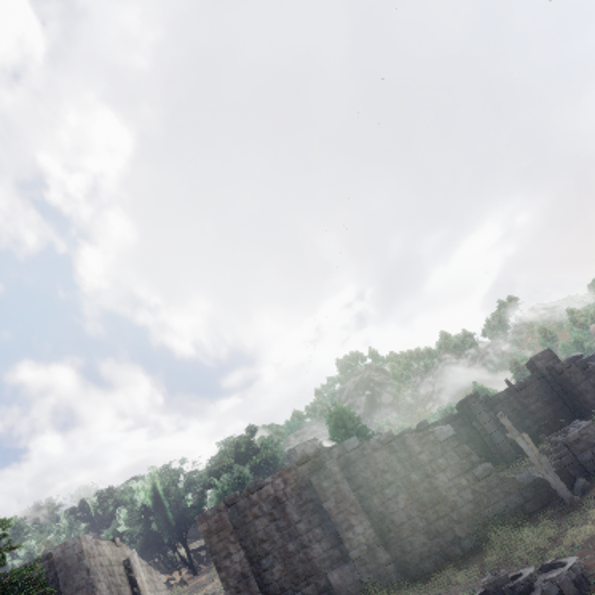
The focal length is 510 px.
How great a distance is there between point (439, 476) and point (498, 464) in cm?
1015

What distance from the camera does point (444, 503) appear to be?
2060 centimetres

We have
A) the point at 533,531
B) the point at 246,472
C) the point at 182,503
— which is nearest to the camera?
the point at 533,531

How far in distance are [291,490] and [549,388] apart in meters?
17.7

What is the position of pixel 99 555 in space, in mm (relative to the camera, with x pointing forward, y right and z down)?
(22288, -9138, 11862)

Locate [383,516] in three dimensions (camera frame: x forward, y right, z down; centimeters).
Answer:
(2063, 325, 874)

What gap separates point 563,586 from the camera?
1211cm

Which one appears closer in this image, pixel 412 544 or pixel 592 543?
pixel 592 543

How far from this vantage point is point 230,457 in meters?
63.3

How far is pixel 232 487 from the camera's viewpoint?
1949 inches

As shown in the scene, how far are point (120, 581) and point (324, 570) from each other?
10304 mm

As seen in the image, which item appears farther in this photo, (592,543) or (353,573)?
(353,573)

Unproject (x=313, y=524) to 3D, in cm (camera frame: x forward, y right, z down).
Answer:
(2076, 49, 925)

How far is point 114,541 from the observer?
24814 millimetres

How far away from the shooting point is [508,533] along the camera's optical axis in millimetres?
17972

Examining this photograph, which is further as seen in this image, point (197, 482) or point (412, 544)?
point (197, 482)

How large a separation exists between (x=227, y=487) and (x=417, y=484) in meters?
32.4

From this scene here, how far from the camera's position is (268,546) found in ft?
67.5

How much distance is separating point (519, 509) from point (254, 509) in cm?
1024

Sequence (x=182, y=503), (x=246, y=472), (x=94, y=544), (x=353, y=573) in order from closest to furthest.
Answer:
1. (x=353, y=573)
2. (x=94, y=544)
3. (x=246, y=472)
4. (x=182, y=503)

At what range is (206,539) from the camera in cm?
2062

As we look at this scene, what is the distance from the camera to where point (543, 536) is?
16735mm

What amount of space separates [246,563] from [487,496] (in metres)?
9.78
